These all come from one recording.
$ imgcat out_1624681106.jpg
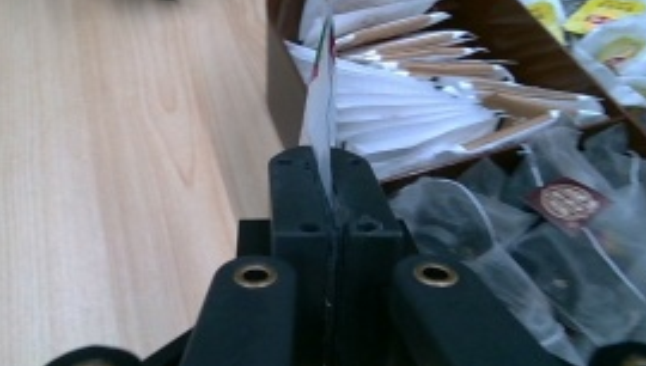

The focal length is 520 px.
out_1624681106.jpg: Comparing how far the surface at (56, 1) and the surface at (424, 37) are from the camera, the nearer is the surface at (424, 37).
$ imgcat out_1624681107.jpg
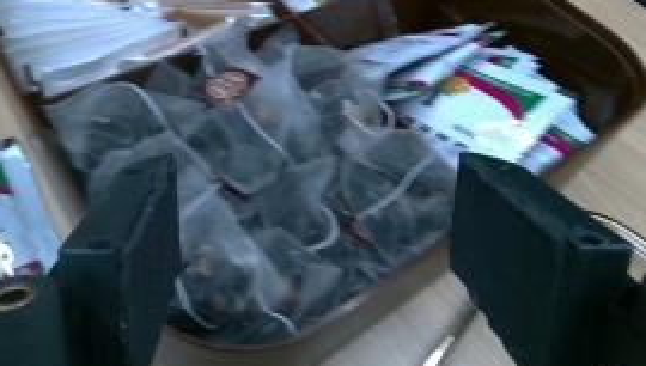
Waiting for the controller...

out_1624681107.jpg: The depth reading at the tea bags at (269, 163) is 18.7 cm.
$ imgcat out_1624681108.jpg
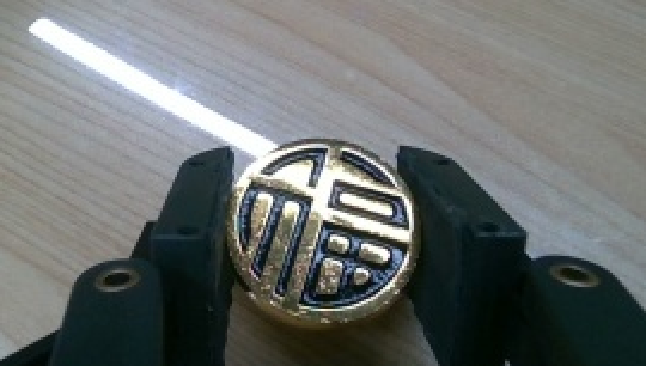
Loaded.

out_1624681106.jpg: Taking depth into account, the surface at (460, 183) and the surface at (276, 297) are 14.9 cm apart.
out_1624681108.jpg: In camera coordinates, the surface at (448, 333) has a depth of 7.7 cm.
